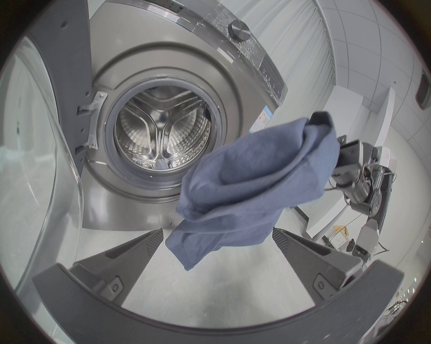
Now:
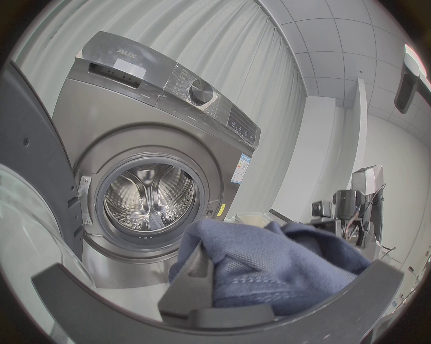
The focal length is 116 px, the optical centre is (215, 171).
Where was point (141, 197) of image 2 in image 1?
[151, 141]
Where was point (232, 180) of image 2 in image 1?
[251, 130]
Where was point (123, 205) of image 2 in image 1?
[131, 148]
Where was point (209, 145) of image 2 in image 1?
[237, 83]
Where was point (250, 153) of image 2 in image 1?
[273, 109]
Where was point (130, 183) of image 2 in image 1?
[142, 125]
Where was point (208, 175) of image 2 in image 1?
[228, 117]
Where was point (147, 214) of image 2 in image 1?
[154, 159]
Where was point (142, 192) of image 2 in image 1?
[153, 135]
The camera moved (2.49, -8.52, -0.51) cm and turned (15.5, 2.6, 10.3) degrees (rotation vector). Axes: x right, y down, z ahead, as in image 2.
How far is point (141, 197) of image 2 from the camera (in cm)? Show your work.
Match in image 1: (151, 141)
Lens distortion: too large to triangulate
Depth ~ 53.1 cm
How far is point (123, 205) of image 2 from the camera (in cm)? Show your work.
Match in image 1: (131, 148)
Lens distortion: too large to triangulate
Depth ~ 44.9 cm
